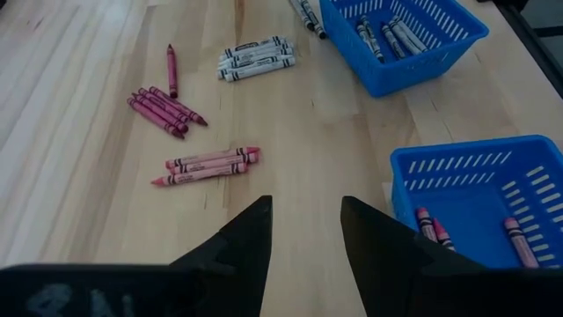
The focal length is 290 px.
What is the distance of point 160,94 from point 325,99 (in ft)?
0.60

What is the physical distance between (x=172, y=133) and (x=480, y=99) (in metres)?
0.32

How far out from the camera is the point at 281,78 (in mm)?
326

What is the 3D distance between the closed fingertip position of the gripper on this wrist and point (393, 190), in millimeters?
140

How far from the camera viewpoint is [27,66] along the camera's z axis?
37.6cm

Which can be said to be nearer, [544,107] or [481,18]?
[544,107]

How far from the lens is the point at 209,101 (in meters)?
0.32

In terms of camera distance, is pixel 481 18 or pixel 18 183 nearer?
pixel 18 183

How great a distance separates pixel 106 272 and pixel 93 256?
0.26 meters

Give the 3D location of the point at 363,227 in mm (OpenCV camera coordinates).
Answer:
(24, 20, 84)

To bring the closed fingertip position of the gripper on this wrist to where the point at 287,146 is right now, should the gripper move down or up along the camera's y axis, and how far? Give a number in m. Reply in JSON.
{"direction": "up", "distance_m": 0.033}

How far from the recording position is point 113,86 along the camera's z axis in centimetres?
34.4

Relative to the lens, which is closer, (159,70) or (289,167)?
(289,167)

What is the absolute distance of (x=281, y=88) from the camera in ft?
1.04

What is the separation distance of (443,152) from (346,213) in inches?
5.61

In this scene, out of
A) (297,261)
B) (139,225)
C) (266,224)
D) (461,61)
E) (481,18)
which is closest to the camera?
(266,224)

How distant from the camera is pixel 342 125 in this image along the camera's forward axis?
28.7cm

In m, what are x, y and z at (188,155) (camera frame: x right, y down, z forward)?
(-0.095, -0.006, 0.285)

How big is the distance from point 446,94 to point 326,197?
173mm

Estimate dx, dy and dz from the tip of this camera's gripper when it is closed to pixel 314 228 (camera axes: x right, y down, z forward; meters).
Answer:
(0.016, 0.037, 0.129)

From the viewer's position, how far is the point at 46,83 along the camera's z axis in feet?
1.17

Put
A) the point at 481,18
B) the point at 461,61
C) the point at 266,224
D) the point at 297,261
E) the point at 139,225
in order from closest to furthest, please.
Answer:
the point at 266,224
the point at 297,261
the point at 139,225
the point at 461,61
the point at 481,18

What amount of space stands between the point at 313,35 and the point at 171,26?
19.9 cm

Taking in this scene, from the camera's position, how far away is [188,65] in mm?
350

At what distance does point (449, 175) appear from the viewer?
0.739 feet

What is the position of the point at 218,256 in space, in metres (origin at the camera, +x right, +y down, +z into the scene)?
(-0.014, 0.021, 0.062)

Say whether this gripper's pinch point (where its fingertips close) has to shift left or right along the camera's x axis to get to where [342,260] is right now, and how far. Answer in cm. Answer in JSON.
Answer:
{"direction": "right", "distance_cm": 3.7}
